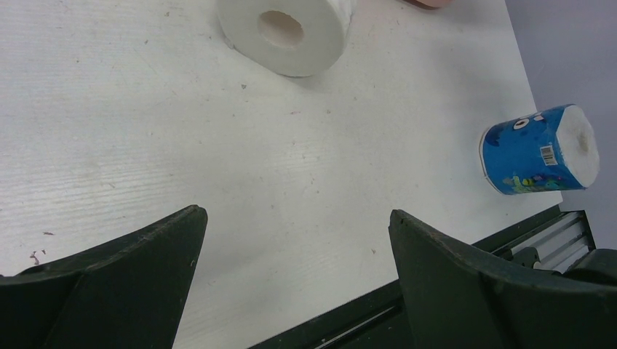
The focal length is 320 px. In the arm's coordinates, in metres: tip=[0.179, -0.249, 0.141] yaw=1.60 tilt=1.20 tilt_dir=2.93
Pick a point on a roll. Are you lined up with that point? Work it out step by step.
Roll: at (288, 33)
Spot straight below the gripper: (219, 231)
Gap right in the image: about 0.029 m
Gap up in the image: about 0.163 m
Image right, in the arm's axes = (cos(yaw), sin(yaw)) = (cos(1.60), sin(1.60)) = (-0.029, 1.000)
Image up, in the arm's axes = (-sin(yaw), cos(yaw)) = (-1.000, -0.029)
Move = gap right * image right + gap up * image up = 0.029 * (-0.029, 1.000) + 0.163 * (-1.000, -0.029) = (-0.164, 0.024) m
Target = tip + move = (0.179, -0.249) + (-0.164, 0.024) = (0.015, -0.225) m
Length of the move = sqrt((-0.164)^2 + 0.024^2) = 0.166 m
Lined up (within 0.02 m)? 0.166 >= 0.02, so no
